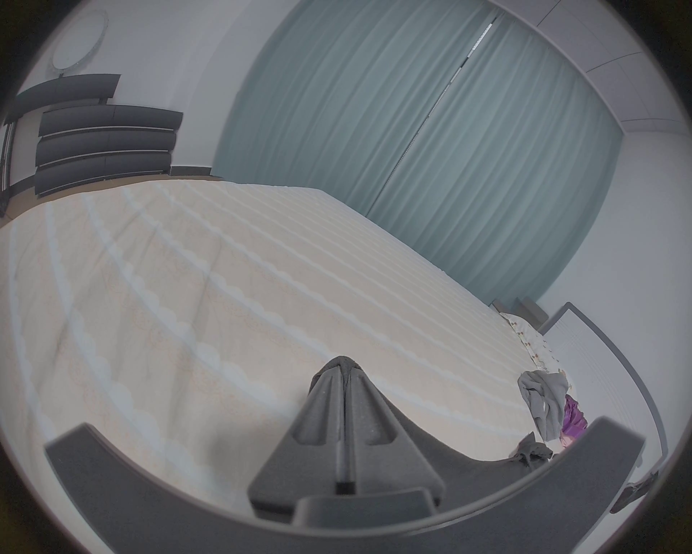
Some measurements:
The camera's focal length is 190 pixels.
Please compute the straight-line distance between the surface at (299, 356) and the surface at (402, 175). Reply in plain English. Straight line: 134.6cm.
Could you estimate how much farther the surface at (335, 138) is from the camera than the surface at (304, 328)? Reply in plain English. Something like 96.6cm.
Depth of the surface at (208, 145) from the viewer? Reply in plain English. It's roughly 133.0cm from the lens.
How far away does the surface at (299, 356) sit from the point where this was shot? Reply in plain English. Maybe 17.8cm.
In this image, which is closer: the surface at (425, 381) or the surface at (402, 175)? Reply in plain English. The surface at (425, 381) is the nearer one.
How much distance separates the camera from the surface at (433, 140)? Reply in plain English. Close to 102.0cm.
